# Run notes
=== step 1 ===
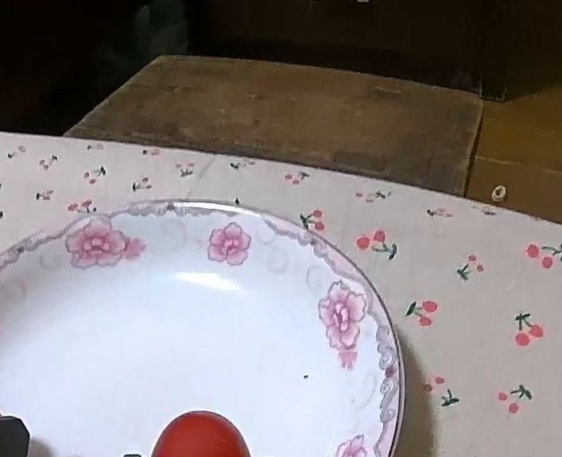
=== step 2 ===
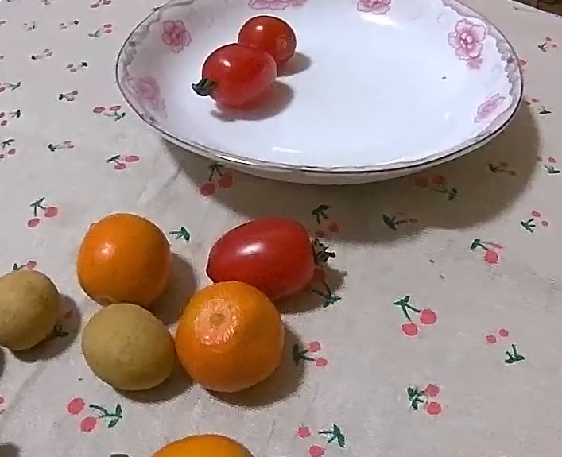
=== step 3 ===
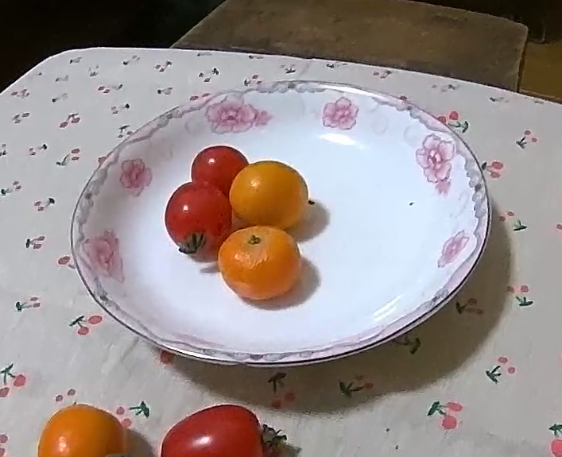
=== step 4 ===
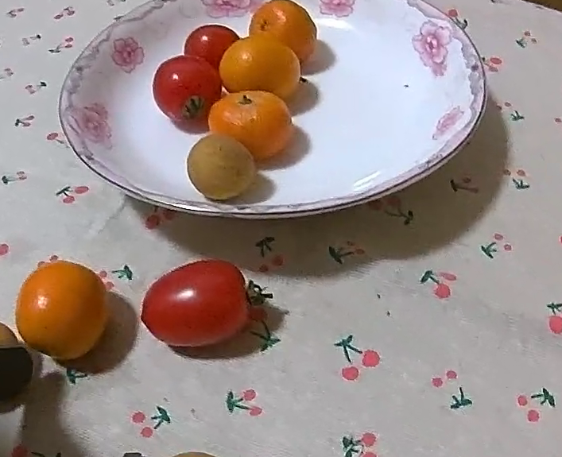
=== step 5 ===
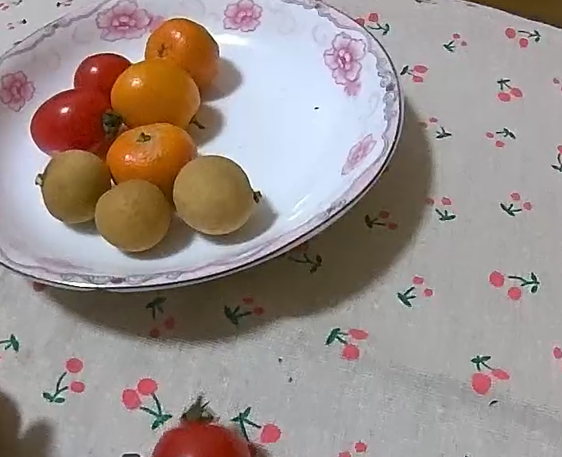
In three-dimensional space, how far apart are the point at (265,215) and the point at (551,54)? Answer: 7.6 in
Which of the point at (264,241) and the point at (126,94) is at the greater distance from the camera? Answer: the point at (126,94)
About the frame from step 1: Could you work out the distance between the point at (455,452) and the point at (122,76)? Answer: 30.9 in
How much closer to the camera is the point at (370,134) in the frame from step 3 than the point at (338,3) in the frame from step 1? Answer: 24.1 in
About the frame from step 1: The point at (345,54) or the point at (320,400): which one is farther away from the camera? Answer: the point at (345,54)
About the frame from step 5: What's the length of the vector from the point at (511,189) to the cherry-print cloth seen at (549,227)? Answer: 0.9 in
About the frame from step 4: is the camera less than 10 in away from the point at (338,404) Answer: yep
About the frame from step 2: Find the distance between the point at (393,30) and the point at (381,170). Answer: 5.9 in
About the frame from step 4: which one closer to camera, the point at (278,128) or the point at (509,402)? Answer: the point at (509,402)
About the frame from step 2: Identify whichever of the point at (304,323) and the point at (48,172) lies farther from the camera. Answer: the point at (48,172)
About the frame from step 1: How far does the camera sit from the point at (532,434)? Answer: 7.9 in
